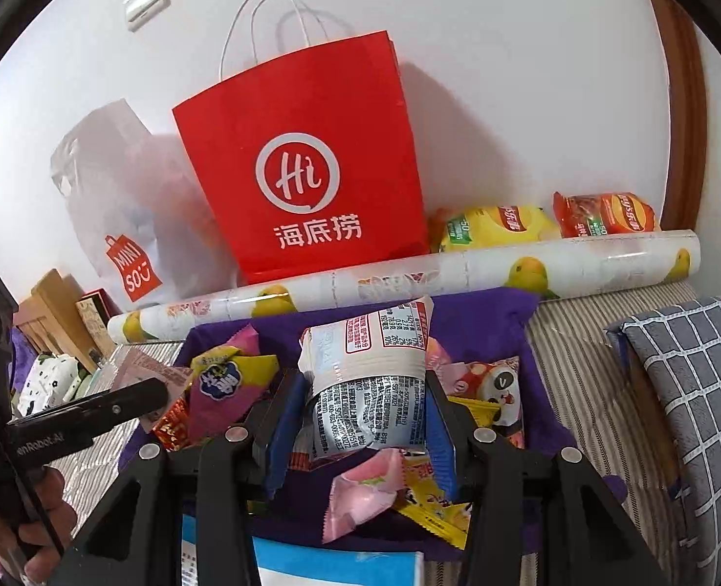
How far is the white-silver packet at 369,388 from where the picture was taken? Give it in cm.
roughly 10.1 centimetres
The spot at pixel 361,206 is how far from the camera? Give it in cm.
roughly 28.1 centimetres
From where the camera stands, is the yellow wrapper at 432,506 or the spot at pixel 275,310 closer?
the yellow wrapper at 432,506
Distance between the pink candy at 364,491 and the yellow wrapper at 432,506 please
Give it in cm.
roughly 3.7 centimetres
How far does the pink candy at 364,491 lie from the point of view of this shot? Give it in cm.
roughly 13.3 centimetres
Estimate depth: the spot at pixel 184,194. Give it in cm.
roughly 32.1 centimetres
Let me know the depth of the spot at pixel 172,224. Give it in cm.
roughly 30.2 centimetres
